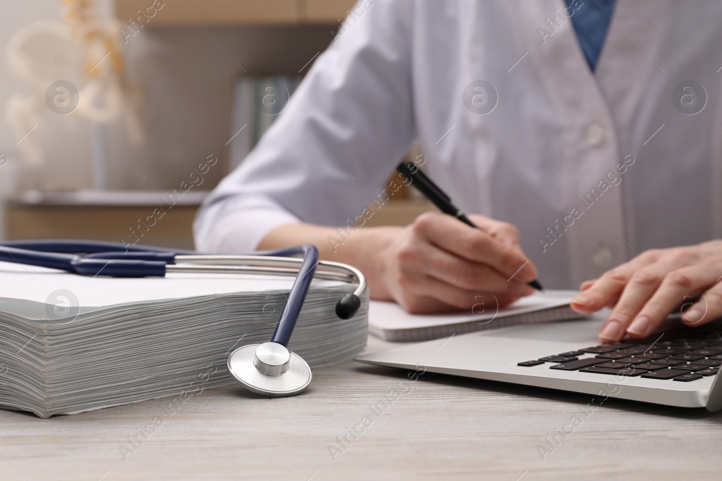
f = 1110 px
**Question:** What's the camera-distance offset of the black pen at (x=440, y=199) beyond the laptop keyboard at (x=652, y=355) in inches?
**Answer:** 7

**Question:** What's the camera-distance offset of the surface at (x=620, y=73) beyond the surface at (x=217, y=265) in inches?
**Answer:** 12

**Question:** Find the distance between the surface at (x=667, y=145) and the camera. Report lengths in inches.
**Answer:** 43

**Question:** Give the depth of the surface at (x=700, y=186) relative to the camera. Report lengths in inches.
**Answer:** 43

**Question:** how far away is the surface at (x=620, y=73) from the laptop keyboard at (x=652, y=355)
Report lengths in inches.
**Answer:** 18

